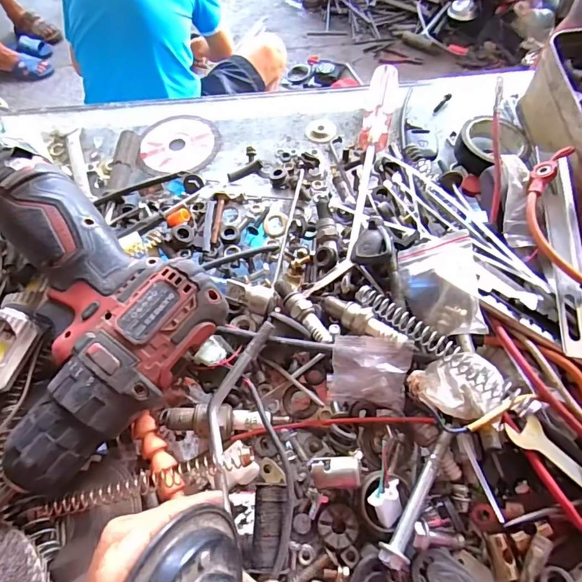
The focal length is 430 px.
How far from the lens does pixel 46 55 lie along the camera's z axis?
2236 mm

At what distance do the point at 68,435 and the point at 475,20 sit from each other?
2.662 m

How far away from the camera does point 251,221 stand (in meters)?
0.348

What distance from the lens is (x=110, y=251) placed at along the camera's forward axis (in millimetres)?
268

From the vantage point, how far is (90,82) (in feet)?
4.498

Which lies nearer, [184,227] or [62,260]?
[62,260]

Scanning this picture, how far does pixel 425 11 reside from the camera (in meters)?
2.307

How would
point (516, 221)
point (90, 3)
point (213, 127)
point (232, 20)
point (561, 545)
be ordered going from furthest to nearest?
point (232, 20)
point (90, 3)
point (213, 127)
point (516, 221)
point (561, 545)

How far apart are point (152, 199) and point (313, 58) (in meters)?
2.122

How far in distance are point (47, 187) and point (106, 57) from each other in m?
1.308

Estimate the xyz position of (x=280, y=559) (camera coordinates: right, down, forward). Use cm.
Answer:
(-0.6, 13.9, 22.4)

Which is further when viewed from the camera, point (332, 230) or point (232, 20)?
point (232, 20)

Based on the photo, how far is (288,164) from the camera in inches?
14.77

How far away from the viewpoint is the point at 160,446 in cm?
26.1

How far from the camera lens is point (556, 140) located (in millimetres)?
335

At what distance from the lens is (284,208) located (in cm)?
35.7

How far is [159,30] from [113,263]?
47.45 inches

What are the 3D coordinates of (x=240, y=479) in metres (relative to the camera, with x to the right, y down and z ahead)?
(-0.029, 0.109, 0.252)

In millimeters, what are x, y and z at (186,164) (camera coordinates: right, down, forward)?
(-93, -113, 386)

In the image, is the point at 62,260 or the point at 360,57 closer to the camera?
the point at 62,260

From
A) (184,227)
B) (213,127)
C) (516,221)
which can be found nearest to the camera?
(516,221)

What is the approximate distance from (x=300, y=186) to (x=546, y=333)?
0.681 ft

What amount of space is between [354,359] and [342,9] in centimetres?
261.5
